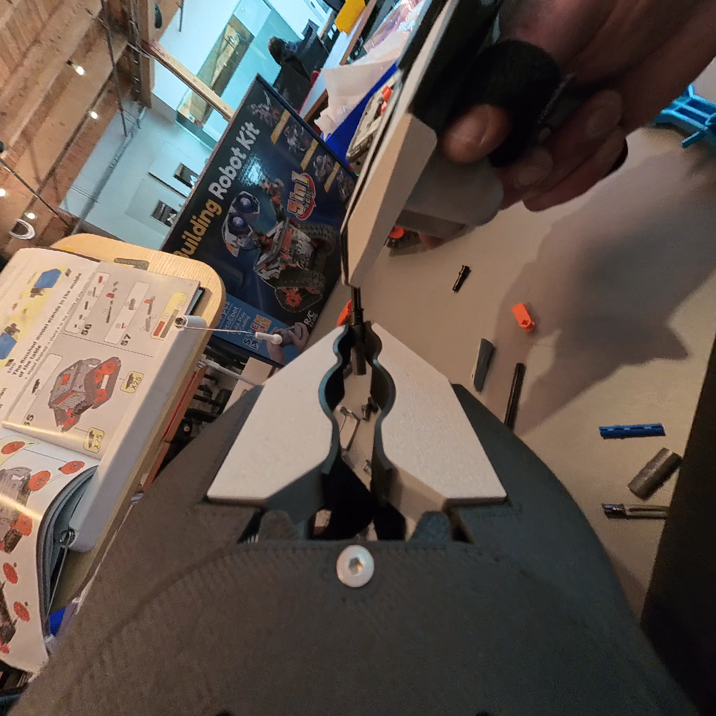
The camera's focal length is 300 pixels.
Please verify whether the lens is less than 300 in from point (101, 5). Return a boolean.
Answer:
true
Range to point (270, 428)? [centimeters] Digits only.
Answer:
8.0
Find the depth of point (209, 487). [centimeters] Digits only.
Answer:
6.5
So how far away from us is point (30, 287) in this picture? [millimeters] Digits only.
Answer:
329
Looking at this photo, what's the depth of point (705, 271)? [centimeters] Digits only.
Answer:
15.5
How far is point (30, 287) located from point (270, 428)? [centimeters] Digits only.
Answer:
42.8
